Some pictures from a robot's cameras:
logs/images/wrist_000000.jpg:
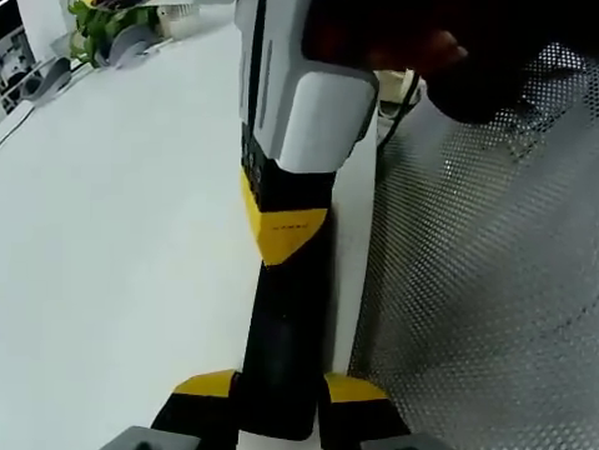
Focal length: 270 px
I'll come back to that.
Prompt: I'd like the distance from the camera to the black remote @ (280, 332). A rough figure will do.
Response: 120 mm

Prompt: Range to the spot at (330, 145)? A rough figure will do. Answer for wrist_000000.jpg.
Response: 66 mm

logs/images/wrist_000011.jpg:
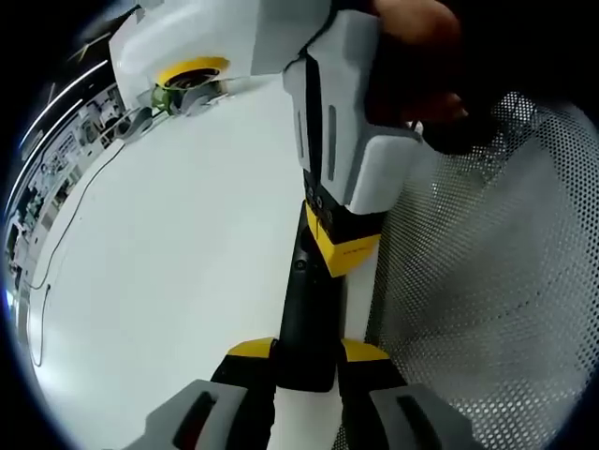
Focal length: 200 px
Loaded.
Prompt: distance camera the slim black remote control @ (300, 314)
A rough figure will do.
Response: 119 mm

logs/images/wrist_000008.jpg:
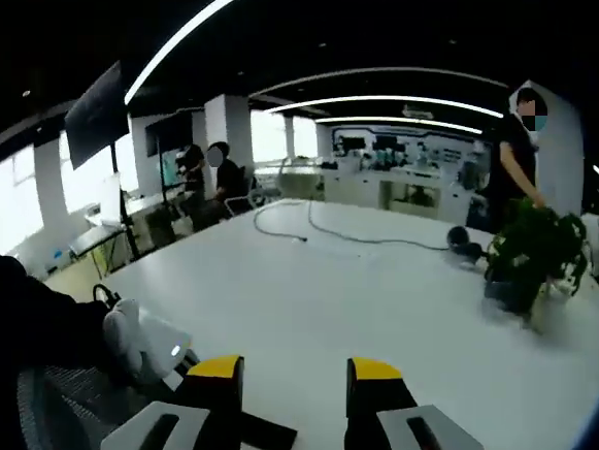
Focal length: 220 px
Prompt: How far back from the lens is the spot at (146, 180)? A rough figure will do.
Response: 3316 mm

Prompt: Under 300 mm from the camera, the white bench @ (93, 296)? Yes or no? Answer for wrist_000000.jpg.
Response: yes

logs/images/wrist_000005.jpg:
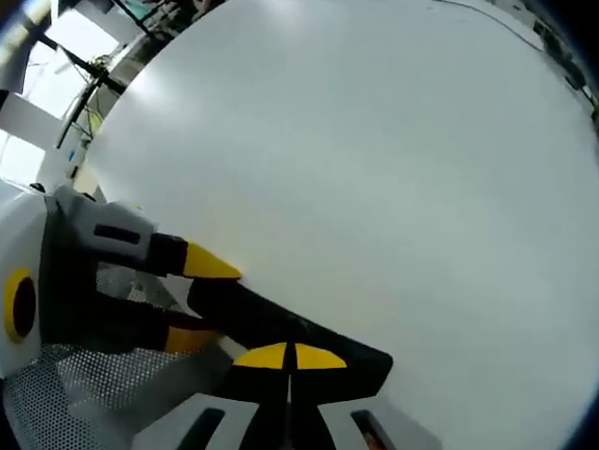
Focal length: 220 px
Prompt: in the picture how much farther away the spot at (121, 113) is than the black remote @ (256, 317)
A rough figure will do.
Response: 225 mm

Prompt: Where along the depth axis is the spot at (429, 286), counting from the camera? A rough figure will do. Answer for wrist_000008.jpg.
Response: 470 mm

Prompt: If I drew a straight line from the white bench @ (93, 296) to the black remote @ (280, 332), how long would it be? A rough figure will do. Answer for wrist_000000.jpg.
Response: 132 mm

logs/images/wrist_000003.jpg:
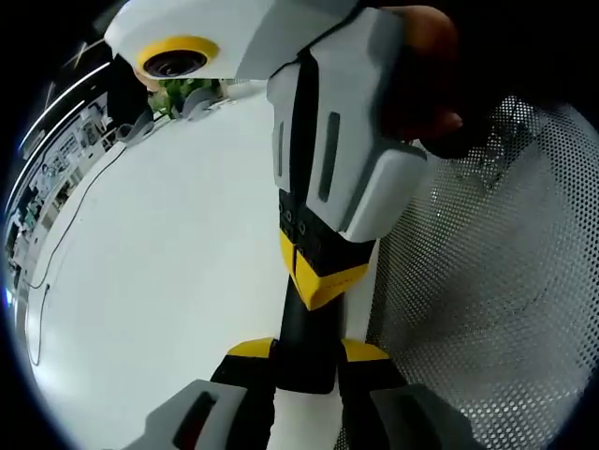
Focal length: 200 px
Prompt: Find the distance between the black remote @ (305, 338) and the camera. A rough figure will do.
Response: 110 mm

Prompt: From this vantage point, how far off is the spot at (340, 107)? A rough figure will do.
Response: 41 mm

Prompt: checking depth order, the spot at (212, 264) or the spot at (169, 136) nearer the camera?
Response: the spot at (212, 264)

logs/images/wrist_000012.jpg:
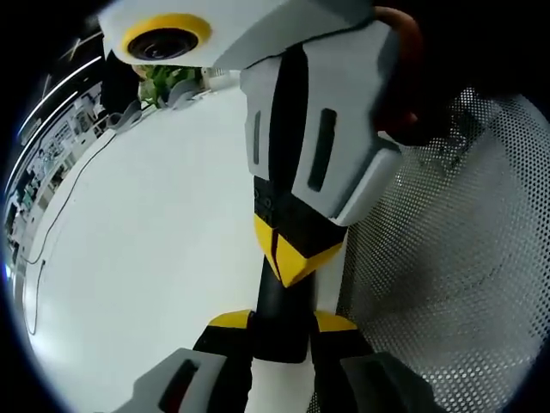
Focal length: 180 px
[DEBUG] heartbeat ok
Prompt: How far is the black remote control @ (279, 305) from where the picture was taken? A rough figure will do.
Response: 109 mm

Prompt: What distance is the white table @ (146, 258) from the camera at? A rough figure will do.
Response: 148 mm

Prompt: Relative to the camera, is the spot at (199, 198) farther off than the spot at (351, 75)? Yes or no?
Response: yes

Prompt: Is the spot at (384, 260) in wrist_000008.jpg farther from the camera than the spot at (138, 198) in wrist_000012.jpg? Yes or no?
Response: yes

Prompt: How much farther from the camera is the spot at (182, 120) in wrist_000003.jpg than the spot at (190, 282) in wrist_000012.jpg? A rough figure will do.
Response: 286 mm

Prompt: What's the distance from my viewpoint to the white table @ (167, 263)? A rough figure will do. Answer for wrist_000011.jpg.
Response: 158 mm

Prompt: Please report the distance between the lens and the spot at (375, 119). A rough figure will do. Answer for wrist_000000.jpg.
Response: 251 mm

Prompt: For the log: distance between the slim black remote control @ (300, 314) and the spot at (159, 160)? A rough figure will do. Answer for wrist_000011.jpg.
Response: 374 mm

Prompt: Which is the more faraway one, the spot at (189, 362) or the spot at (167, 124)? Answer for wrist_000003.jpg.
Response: the spot at (167, 124)

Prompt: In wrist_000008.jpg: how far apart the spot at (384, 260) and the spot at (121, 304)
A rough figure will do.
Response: 629 mm

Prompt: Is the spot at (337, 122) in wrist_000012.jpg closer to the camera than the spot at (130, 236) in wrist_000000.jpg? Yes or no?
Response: yes

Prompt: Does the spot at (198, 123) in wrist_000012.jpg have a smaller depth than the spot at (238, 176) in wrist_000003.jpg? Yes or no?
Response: no

